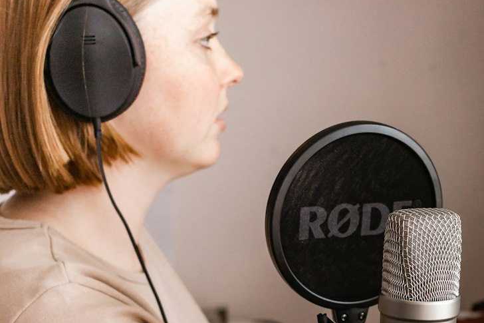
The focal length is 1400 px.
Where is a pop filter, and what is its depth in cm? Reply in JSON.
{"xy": [343, 210], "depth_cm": 97.7}
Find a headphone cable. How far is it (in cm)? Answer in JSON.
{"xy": [123, 218], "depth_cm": 118.9}
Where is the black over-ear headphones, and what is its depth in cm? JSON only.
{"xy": [97, 30], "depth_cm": 111.4}
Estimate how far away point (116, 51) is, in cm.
112.5
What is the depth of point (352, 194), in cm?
97.8
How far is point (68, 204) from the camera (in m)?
1.203
